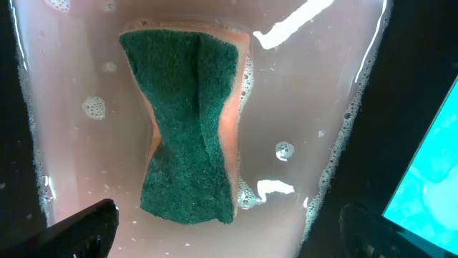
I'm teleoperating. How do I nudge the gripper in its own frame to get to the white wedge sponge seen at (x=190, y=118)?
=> There isn't a white wedge sponge in this view.
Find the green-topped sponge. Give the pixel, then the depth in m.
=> (x=189, y=122), 0.096 meters
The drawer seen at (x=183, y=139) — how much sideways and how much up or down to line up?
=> This photo doesn't show any drawer.
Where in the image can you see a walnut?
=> I'd need a view that shows the walnut, and this one doesn't.
